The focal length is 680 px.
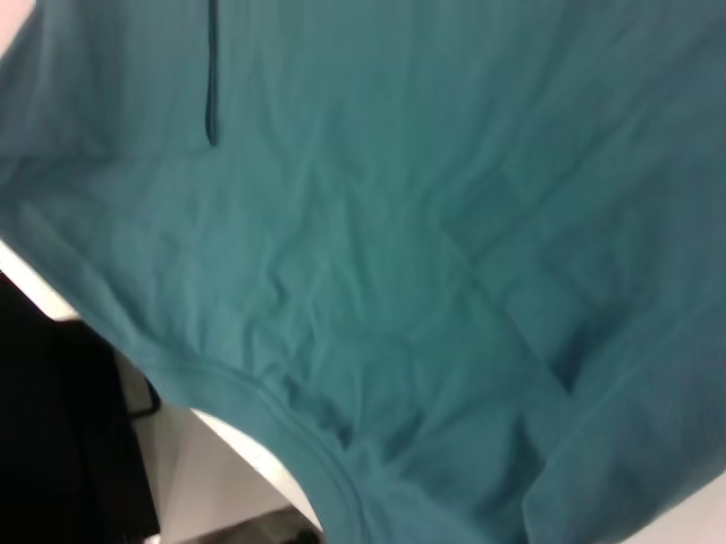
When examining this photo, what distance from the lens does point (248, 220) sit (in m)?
0.36

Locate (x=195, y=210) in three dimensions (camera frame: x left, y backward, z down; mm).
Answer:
(99, -392, -37)

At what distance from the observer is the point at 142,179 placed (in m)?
0.42

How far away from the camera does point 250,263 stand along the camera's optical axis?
363 mm

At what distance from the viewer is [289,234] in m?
0.35

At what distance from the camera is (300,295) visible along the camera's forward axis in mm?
347

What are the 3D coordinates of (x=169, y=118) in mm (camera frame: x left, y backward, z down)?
(118, -408, -92)

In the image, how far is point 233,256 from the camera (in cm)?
37.1

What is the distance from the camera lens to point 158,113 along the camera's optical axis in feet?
1.36

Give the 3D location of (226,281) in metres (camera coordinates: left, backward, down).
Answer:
(0.078, -0.373, 0.004)

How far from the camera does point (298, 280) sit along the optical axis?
1.138ft

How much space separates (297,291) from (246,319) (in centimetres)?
3.6

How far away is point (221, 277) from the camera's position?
0.38 metres

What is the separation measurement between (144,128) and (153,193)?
4.1 centimetres
